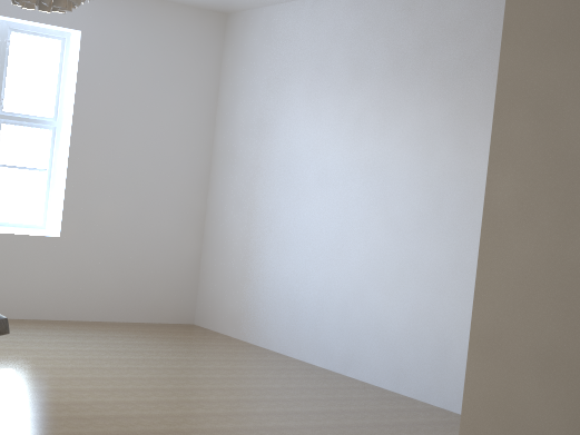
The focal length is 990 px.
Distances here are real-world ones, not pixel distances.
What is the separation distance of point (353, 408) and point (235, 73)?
3665mm

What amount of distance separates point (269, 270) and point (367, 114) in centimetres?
160

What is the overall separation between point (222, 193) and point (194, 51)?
127 cm

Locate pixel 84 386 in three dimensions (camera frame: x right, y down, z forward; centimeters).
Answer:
(-118, 97, 558)

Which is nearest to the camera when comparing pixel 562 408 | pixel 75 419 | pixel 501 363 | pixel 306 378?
pixel 562 408

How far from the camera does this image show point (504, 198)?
2.77 feet

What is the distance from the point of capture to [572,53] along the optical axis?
0.80 meters

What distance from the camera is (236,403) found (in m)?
5.66

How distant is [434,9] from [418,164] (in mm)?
1025

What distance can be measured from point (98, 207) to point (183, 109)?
1164mm

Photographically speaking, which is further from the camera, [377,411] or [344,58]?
[344,58]

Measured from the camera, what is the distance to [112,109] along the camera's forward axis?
8.19 m

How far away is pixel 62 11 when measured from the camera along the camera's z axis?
3.26 meters

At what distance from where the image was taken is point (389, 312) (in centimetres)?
675

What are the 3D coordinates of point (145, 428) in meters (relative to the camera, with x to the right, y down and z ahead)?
(-0.71, 1.03, 4.79)

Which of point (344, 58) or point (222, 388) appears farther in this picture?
point (344, 58)

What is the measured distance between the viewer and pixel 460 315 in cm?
622

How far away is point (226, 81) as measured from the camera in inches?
342

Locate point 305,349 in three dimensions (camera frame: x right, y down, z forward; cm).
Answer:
(11, 99, 746)

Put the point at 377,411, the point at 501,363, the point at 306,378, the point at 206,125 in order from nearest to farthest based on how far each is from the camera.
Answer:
1. the point at 501,363
2. the point at 377,411
3. the point at 306,378
4. the point at 206,125

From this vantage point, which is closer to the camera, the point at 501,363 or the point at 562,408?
the point at 562,408

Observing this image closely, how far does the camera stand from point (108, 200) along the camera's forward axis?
27.0 ft

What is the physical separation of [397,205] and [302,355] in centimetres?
148
